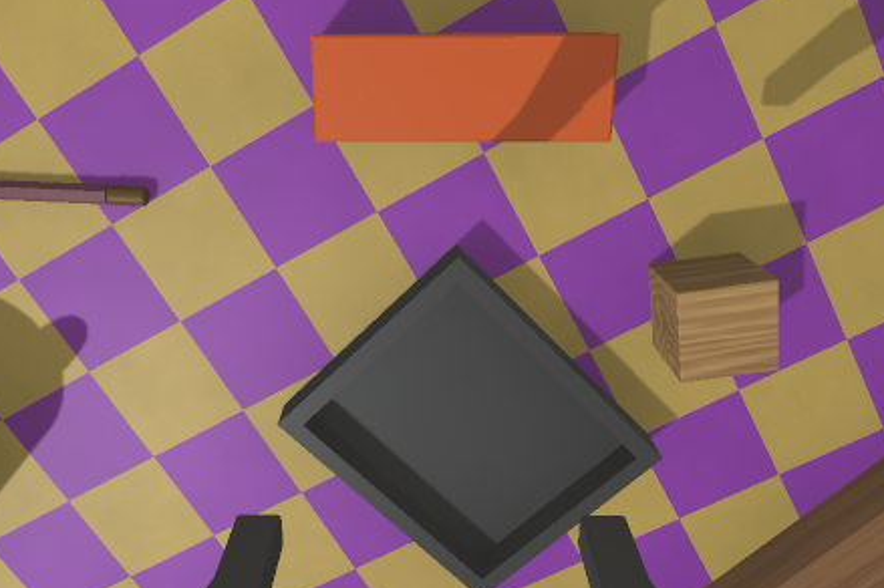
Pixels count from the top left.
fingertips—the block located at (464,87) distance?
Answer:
135 mm
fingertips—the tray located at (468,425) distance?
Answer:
140 mm
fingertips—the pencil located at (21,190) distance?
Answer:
199 mm
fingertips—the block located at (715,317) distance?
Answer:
141 mm
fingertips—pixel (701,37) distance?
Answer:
193 mm
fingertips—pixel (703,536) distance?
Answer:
207 mm
